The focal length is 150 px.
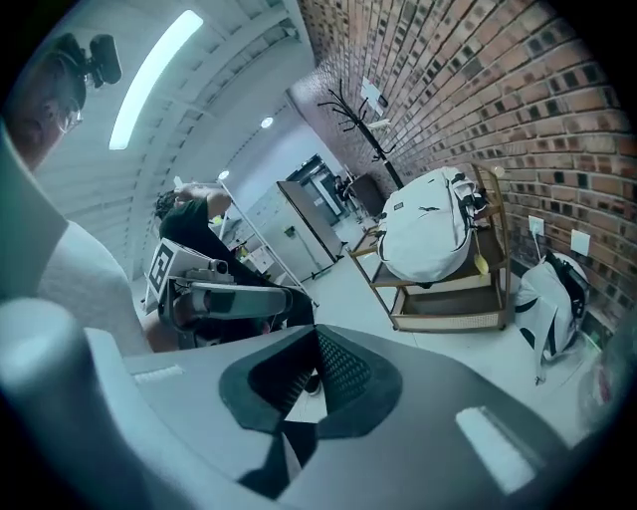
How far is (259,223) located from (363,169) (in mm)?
2607

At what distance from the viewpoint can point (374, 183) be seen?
9.701 ft

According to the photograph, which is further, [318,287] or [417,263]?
[318,287]

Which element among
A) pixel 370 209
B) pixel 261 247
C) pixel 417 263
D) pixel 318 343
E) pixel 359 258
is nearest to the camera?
pixel 318 343

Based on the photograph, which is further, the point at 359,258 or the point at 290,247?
the point at 290,247

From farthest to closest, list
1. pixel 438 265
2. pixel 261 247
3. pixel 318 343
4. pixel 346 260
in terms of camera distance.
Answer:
pixel 346 260, pixel 261 247, pixel 438 265, pixel 318 343

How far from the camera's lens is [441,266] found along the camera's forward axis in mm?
367

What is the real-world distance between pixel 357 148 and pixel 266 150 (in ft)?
13.355

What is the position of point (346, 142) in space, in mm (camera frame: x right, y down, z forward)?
(628, -2381, 2806)

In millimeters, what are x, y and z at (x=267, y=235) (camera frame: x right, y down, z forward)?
(-982, -336, 2823)

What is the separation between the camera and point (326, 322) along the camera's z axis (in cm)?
151.9

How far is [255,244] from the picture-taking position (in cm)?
294.2

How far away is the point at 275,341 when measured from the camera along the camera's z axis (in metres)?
0.081

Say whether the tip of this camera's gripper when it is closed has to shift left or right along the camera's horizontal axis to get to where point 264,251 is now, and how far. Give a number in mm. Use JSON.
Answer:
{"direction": "left", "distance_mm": 577}

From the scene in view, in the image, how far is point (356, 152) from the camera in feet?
8.846

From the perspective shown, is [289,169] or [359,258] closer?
[359,258]

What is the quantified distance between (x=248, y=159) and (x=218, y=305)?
22.002ft

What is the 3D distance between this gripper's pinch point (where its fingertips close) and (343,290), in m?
1.849

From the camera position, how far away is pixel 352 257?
0.773 metres

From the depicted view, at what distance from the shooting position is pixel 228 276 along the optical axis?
0.199 m

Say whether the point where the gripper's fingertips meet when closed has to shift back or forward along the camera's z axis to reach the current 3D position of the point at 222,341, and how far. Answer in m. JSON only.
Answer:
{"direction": "forward", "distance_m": 0.041}

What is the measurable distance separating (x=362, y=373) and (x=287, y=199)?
2694mm

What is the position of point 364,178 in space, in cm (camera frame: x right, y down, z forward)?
(101.2, -159.9, 297.8)

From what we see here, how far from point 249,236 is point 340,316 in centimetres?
235.5

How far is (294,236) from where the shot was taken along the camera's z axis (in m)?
2.730

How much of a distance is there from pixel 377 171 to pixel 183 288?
2923mm

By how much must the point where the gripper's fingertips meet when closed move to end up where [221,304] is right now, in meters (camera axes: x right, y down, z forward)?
(-0.086, -0.003, 0.020)
